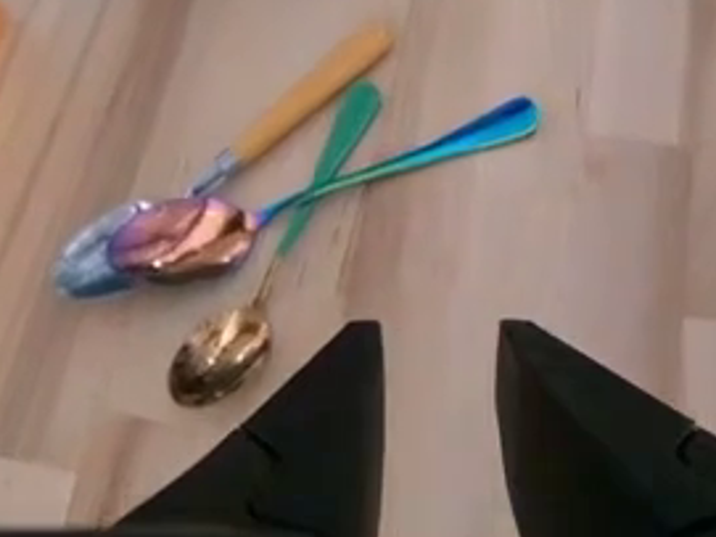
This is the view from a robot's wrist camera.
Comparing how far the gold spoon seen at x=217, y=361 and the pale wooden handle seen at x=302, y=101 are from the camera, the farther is the pale wooden handle.
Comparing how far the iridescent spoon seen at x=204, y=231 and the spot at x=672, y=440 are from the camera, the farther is the iridescent spoon seen at x=204, y=231.
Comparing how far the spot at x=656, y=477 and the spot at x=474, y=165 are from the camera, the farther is the spot at x=474, y=165.
